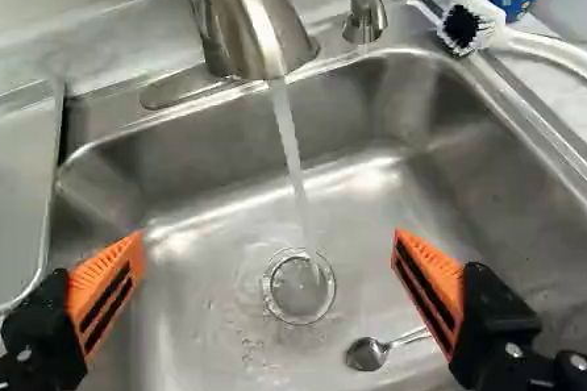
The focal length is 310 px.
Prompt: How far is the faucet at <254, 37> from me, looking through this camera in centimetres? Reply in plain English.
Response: Depth: 17.8 cm.

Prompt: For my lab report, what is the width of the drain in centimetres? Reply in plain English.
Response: 11.1 cm

